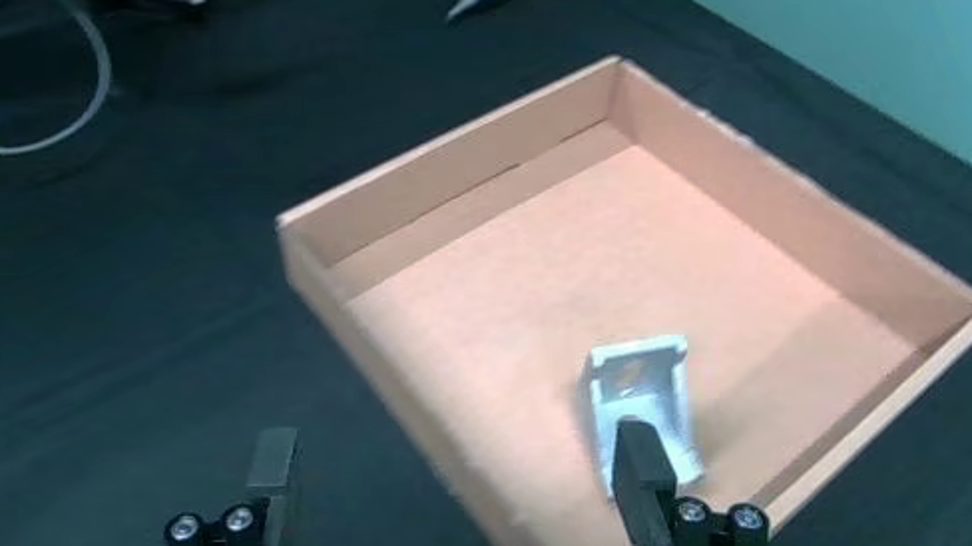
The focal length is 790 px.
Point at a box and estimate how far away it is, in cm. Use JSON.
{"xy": [596, 214], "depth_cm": 38.0}
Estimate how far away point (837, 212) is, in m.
0.334
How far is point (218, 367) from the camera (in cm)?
32.1
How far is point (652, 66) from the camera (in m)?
0.468
